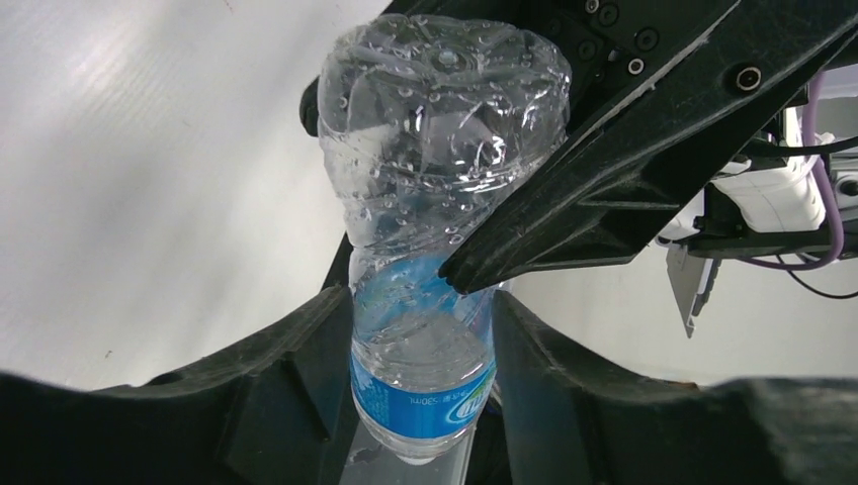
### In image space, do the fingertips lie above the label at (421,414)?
Yes

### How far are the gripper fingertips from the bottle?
About 74 millimetres

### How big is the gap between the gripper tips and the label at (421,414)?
About 44 millimetres

